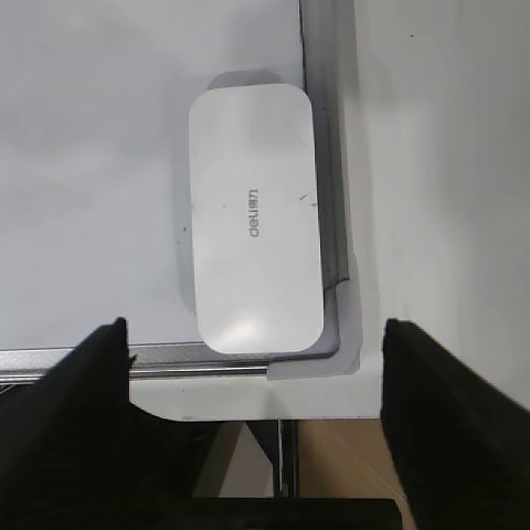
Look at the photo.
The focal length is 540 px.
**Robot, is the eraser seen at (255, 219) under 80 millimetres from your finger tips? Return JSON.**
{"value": false}

